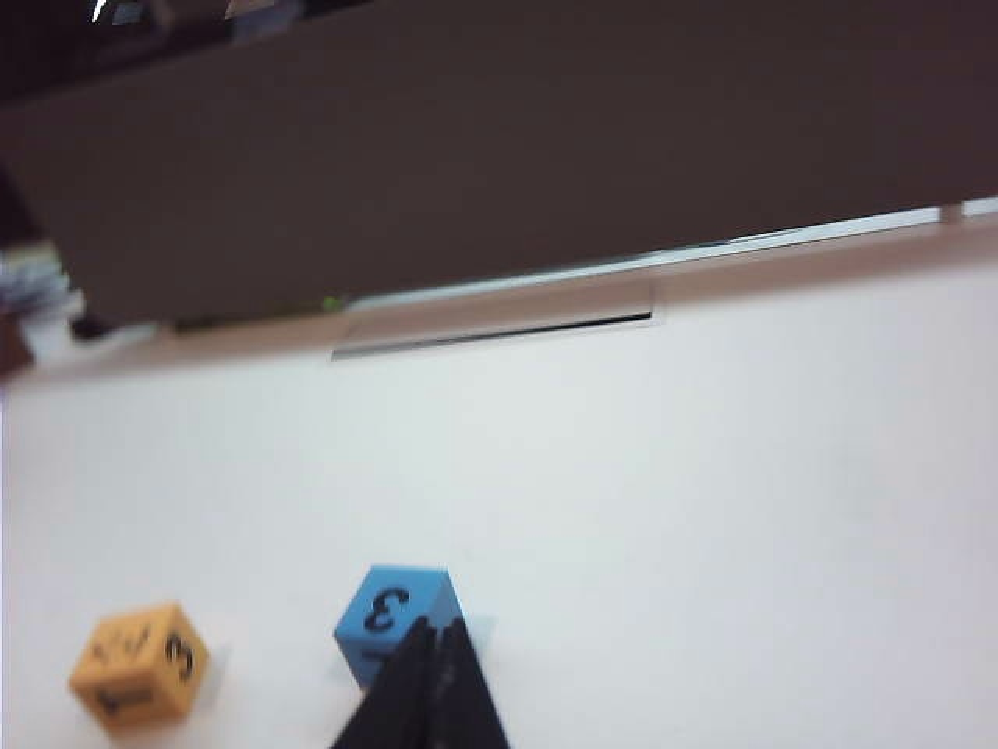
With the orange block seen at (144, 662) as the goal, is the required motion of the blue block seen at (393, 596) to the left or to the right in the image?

Left

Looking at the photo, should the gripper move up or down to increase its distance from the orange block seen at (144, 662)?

Up

